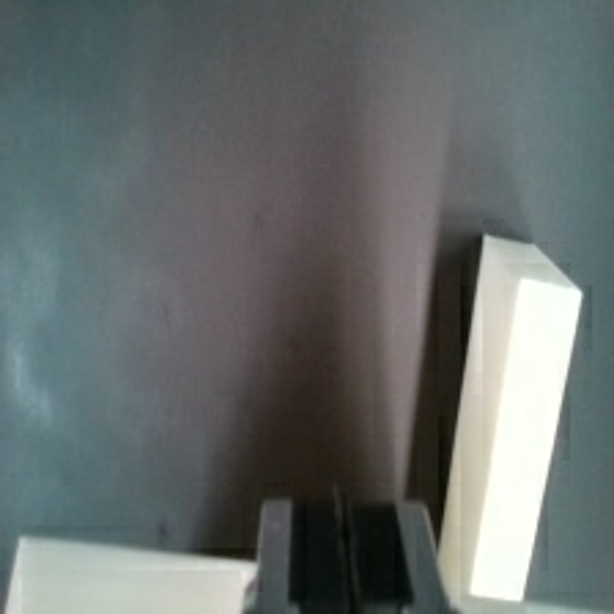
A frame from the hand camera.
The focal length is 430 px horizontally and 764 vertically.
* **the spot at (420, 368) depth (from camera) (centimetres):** 18
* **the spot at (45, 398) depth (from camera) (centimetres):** 17
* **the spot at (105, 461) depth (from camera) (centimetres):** 18
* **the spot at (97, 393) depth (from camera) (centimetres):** 17
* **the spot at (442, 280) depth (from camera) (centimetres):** 17
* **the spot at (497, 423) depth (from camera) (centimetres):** 15
